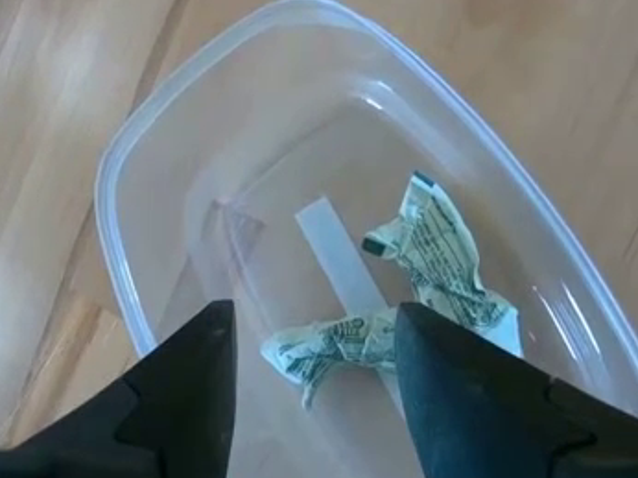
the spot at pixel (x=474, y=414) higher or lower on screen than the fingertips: Lower.
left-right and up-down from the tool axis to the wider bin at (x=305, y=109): Right by 3 millimetres / up by 24 millimetres.
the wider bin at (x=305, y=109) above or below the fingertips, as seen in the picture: Above.
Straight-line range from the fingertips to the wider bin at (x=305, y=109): 98 millimetres.
